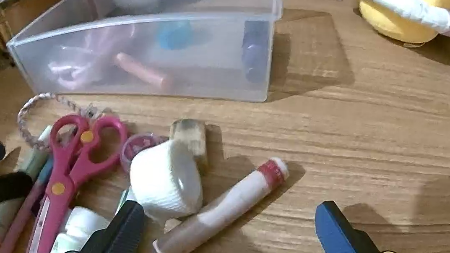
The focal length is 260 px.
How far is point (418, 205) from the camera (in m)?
0.13
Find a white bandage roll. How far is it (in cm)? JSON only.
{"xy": [165, 181], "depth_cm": 11.5}
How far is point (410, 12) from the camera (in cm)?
18.0
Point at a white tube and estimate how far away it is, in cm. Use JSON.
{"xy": [202, 226], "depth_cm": 12.3}
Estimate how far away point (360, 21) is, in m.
0.30
